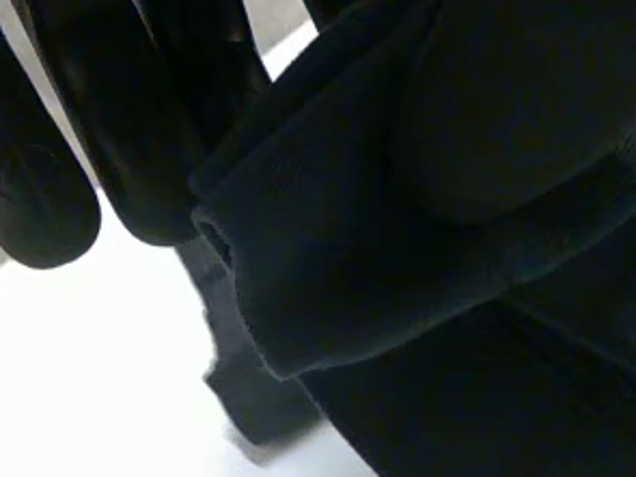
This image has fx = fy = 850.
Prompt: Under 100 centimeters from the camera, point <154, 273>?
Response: Yes

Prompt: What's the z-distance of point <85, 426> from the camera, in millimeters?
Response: 331 millimeters

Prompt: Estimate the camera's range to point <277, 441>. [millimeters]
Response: 261 millimeters

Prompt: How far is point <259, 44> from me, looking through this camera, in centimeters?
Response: 72.0 centimeters

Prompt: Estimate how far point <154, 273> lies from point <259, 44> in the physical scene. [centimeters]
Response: 34.3 centimeters

